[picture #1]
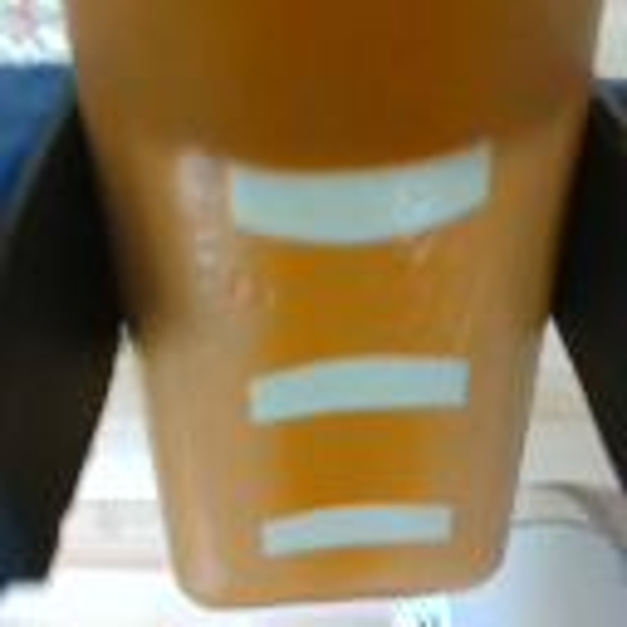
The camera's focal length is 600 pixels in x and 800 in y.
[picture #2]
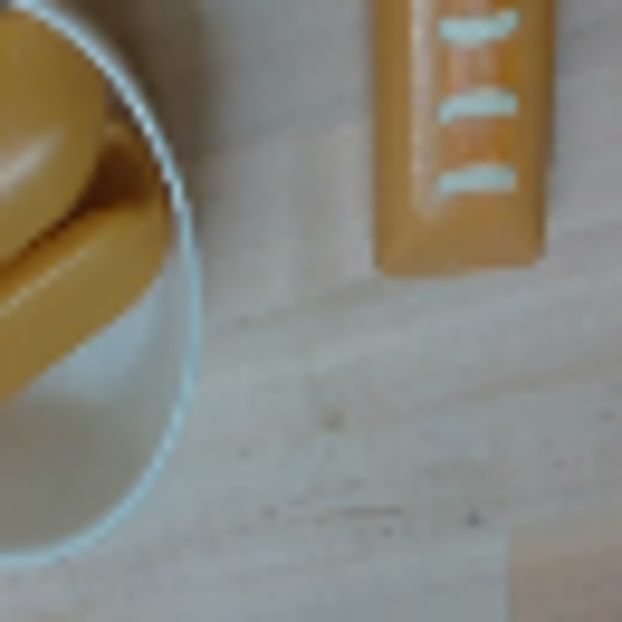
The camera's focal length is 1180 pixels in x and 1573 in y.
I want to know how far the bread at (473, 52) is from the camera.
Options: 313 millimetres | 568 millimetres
313 millimetres
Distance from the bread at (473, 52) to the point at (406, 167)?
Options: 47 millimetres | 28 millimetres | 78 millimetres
28 millimetres
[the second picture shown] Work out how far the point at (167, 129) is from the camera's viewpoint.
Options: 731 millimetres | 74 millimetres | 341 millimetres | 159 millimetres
341 millimetres
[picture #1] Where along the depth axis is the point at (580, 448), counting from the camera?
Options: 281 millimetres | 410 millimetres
410 millimetres
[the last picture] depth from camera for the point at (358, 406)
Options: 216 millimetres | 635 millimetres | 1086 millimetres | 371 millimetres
371 millimetres
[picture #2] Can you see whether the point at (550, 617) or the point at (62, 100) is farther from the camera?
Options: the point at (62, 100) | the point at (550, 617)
the point at (550, 617)
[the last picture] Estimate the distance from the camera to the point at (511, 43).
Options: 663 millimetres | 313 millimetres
313 millimetres
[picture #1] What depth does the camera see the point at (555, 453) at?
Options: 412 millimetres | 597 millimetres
412 millimetres
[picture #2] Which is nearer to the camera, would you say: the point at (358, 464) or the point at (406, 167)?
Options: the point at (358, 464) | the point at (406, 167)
the point at (406, 167)
